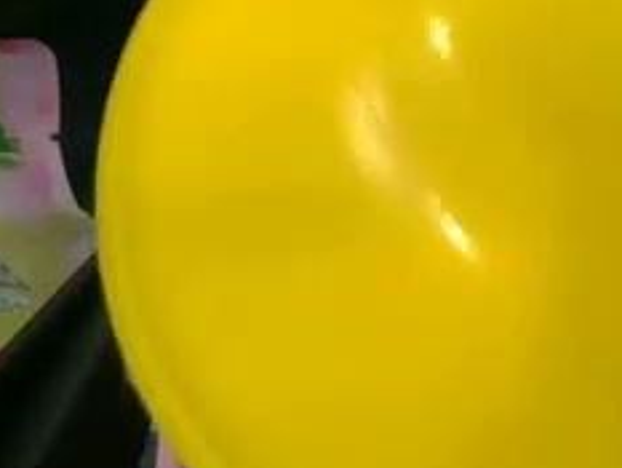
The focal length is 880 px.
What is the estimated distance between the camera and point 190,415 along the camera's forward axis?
0.065 meters

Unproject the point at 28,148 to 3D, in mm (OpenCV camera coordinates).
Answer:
(-77, -23, 263)

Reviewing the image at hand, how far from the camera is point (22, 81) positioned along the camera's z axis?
26.1cm

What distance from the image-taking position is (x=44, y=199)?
26.9cm

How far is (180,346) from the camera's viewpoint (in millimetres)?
67

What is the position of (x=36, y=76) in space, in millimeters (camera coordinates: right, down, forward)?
(-74, -43, 259)

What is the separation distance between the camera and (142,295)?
70 mm

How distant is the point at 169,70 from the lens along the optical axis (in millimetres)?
75

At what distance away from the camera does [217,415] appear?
6.5 centimetres

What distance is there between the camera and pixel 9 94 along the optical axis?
0.263 meters

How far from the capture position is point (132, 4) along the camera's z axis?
1.660 ft

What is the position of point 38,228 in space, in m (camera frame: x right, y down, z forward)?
(-0.079, -0.001, 0.280)
